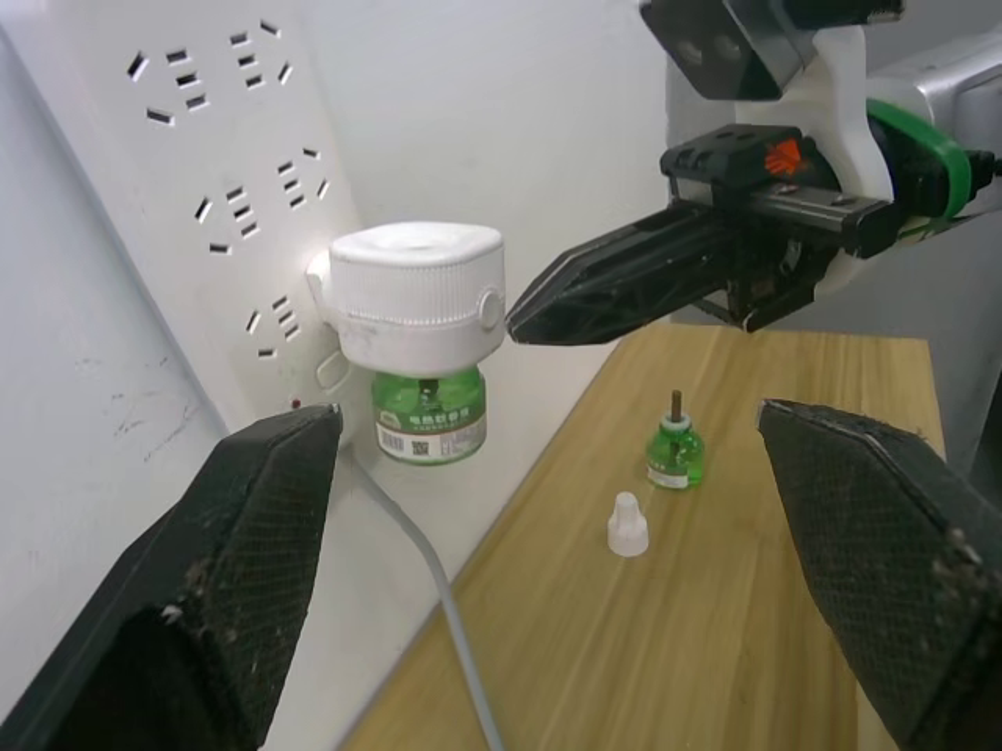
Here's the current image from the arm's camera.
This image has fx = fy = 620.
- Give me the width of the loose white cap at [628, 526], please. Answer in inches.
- 1.0 in.
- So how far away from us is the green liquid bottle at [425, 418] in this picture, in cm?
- 22.0 cm.
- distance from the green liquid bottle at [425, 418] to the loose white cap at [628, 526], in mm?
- 239 mm.
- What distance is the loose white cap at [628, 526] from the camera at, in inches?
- 16.2 in.
